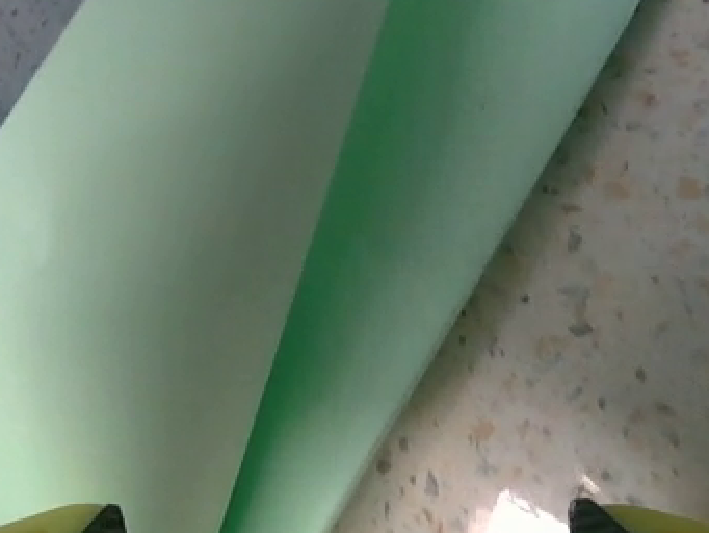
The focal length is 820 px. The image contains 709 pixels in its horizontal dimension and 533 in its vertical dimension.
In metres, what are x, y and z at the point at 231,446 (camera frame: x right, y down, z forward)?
(-0.017, 0.024, 0.110)

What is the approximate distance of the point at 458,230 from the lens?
0.117 meters

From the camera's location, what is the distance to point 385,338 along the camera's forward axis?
0.124m

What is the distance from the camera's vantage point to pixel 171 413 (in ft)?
0.342

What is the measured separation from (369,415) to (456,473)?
0.052ft

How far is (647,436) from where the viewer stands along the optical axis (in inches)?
4.11

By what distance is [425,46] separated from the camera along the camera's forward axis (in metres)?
0.120

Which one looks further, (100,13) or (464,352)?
(464,352)

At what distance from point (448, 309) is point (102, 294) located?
1.94 inches

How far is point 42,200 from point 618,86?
7.4 cm

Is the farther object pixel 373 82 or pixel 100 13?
pixel 373 82

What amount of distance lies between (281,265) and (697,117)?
5.4cm

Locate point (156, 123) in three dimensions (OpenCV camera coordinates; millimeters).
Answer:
(-23, -17, 95)

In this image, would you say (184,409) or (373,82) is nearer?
(184,409)

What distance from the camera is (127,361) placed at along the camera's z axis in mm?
101

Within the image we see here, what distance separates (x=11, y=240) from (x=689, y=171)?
0.083 meters

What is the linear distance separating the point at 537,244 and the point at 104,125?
0.060m

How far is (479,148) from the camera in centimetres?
11.5

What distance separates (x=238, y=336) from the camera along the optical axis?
0.105 meters

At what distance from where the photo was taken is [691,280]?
0.100 m

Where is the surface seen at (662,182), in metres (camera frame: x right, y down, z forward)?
(0.039, -0.011, 0.102)
